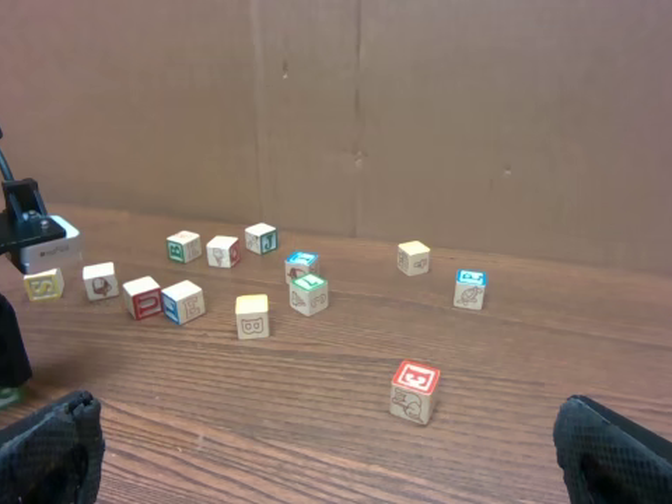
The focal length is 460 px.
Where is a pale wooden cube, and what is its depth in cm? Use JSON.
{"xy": [416, 378], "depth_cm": 33.5}
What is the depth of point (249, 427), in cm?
33.3
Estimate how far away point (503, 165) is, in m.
0.56
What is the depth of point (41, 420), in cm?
7.7
